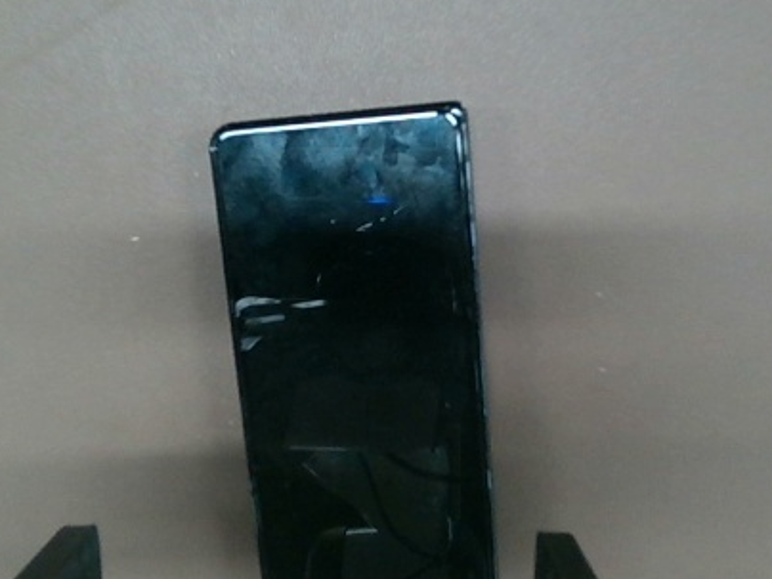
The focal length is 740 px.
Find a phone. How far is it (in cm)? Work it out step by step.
Pixel: (344, 209)
Endpoints: (240, 381), (480, 365)
Apparent span = √((480 - 240)² + (381 - 365)²) = 241 px
Actual span ≈ 6.6 cm
Depth = focal length × actual span / apparent span = 740 × 6.6 / 241 = 20.3 cm
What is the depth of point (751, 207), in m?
0.211
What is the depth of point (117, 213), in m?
0.213
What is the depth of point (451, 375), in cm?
20.0
